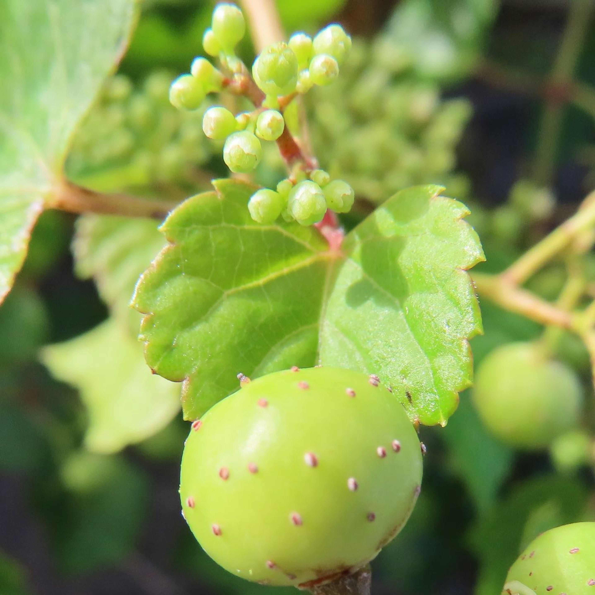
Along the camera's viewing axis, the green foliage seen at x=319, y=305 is 5 centimetres out.
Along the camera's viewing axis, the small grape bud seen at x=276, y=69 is 5 centimetres out.
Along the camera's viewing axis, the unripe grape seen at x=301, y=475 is 4 centimetres out.
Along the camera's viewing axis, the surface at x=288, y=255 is 5 centimetres out.
